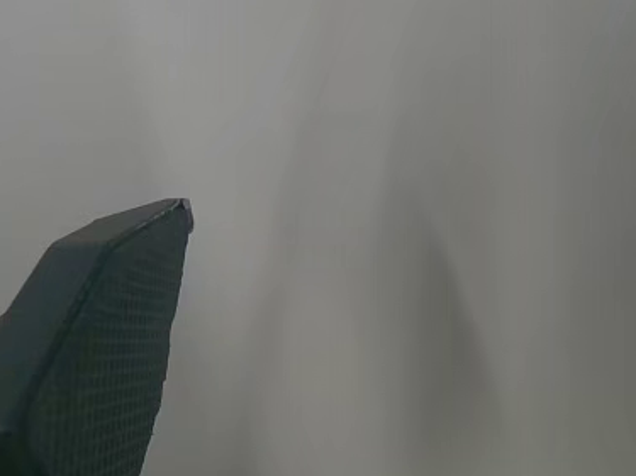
Operator: Distance of pixel [116, 297] relative to pixel [401, 349], in centimeters?
Robot: From pixel [401, 349] to pixel [116, 297] it is 8.4 centimeters.
Operator: What's the distance to pixel [540, 243] from the camera position, in centimeters?
Robot: Looking through the camera, pixel [540, 243] is about 15.0 centimeters away.
Operator: I wonder if pixel [382, 160] is further away from the camera than pixel [375, 426]. (Y/N)
Robot: Y.
Operator: Tell me which of pixel [116, 297] and pixel [431, 204] is more distant from the lens.
Robot: When pixel [116, 297] and pixel [431, 204] are compared by camera distance, the farther is pixel [431, 204].
Operator: hey which is further back, pixel [428, 46] or pixel [401, 349]
Robot: Of pixel [428, 46] and pixel [401, 349], the more distant from the viewpoint is pixel [428, 46].
